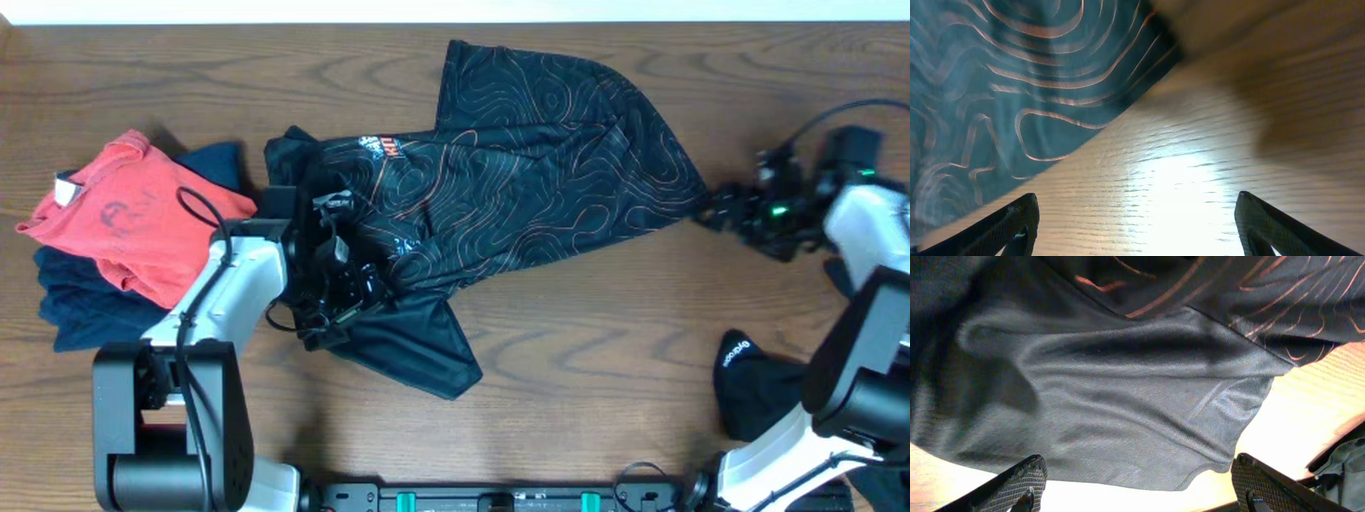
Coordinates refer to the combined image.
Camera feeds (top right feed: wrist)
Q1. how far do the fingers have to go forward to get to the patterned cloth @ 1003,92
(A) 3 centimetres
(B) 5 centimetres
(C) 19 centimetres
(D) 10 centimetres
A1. (D) 10 centimetres

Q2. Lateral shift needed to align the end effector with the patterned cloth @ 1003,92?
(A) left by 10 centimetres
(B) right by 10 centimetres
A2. (A) left by 10 centimetres

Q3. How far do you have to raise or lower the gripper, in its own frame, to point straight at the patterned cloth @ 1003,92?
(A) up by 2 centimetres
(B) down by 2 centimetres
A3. (A) up by 2 centimetres

